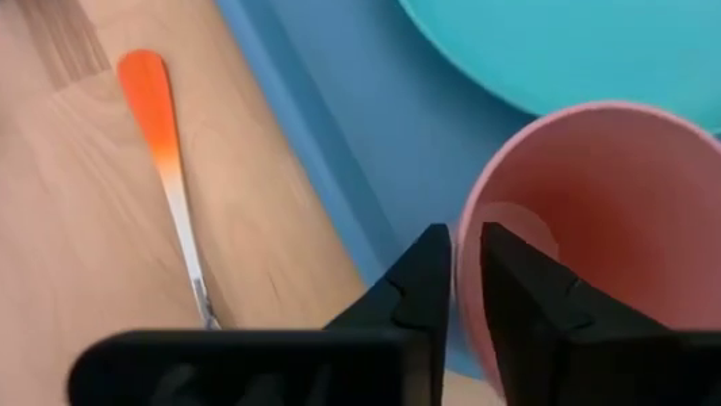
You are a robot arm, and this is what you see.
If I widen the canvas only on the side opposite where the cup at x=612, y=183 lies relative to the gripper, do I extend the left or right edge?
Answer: Left
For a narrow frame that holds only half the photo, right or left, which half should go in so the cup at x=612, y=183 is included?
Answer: Right
